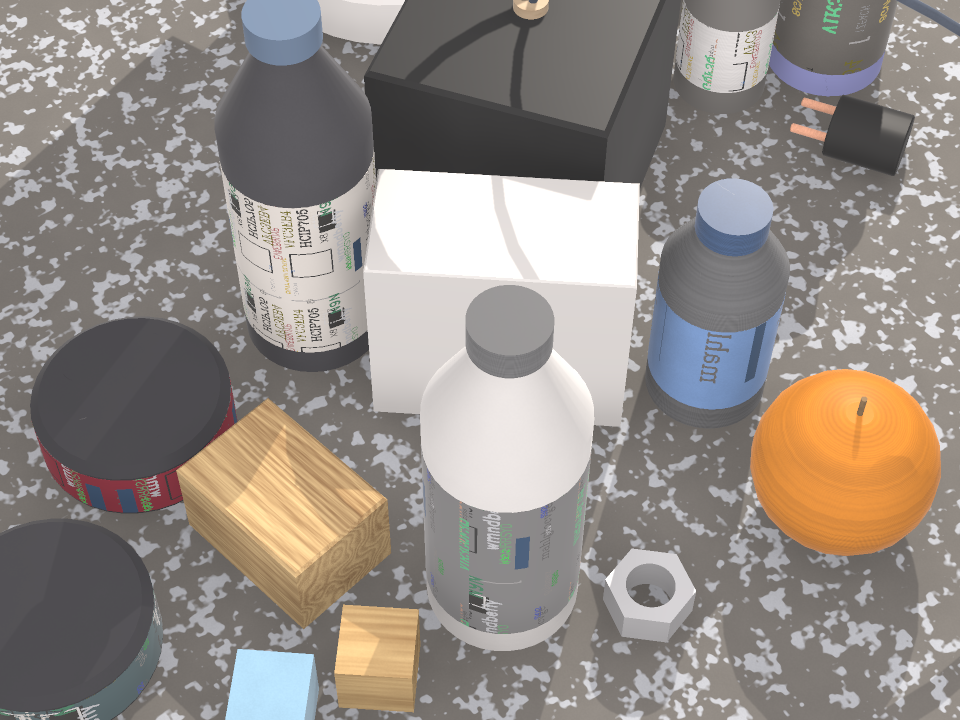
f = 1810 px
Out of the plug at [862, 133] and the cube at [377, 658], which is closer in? the cube
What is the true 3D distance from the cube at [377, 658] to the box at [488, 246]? roughly 170 millimeters
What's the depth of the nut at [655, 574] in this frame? roughly 745 millimeters
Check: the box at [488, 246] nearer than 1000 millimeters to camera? yes
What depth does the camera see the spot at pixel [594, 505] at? roughly 775 millimeters
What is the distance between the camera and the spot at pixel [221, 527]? roughly 735 millimeters
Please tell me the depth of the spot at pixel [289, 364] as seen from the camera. roughly 814 millimeters
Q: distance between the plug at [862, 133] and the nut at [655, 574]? roughly 260 millimeters
